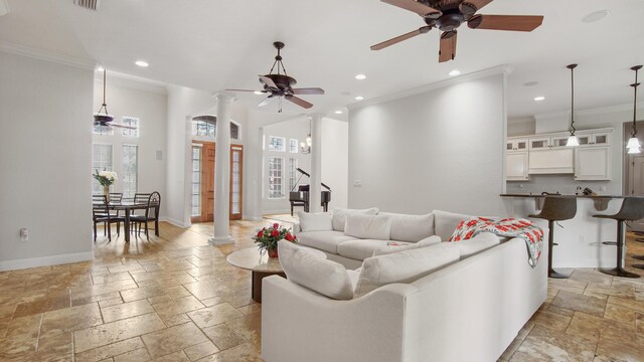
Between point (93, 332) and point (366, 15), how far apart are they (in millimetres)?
3752

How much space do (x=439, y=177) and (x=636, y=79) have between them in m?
3.36

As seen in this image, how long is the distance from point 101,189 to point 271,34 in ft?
23.0

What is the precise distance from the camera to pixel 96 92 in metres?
7.91

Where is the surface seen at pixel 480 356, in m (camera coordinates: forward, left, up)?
(1.81, -0.95, -1.06)

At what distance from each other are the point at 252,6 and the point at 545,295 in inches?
163

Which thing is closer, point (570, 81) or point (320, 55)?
point (320, 55)

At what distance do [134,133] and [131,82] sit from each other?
4.43 ft

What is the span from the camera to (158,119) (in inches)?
344

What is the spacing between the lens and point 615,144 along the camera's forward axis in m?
6.38

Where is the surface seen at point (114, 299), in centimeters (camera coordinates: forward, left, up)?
(312, 216, -123)

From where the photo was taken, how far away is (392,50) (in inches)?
150

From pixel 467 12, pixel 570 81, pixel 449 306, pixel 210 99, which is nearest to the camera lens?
pixel 449 306

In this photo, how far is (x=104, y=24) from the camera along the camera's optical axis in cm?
328

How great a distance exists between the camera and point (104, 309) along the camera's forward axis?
2883 millimetres

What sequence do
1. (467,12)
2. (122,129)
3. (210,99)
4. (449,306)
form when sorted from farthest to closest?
(122,129), (210,99), (467,12), (449,306)

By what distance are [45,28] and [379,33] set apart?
3960mm

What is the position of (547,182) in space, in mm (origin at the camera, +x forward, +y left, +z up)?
(7277, -5464, -37)

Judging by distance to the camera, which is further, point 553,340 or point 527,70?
point 527,70

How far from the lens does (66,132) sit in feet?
14.5

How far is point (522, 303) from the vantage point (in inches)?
97.7

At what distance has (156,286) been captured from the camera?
3518 mm

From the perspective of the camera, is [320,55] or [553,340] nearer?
[553,340]
